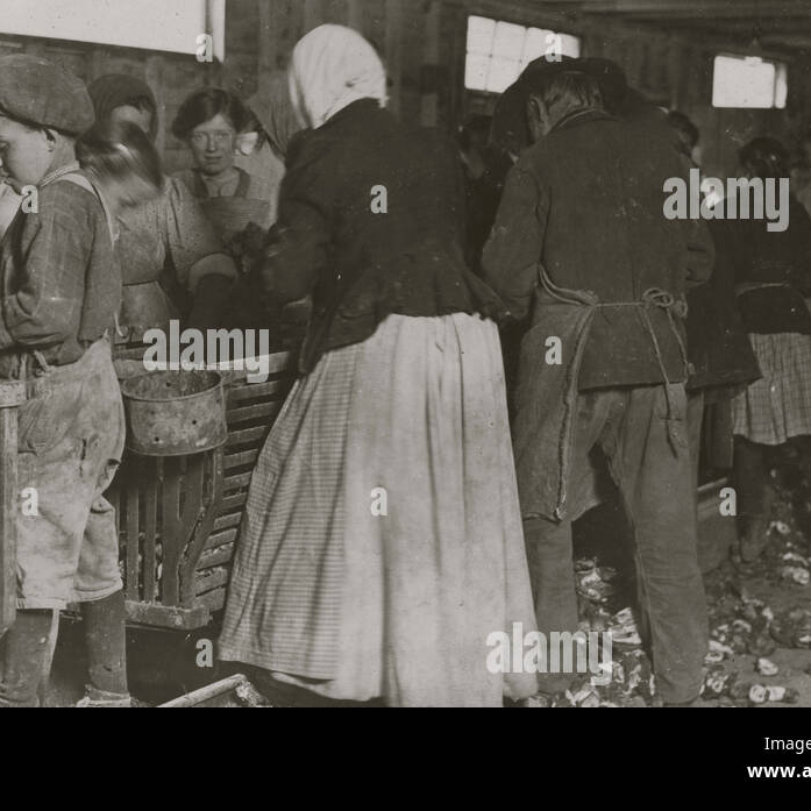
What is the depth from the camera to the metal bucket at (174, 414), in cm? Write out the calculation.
Opposite edges: (126, 413), (226, 413)
True size across the line of sight ≈ 29.3 cm
Size in the image = 226 - 126 = 100 px
Focal length ≈ 1470 px
Depth = focal length * true size / size in the image = 1470 * 29.3 / 100 = 430.7 cm
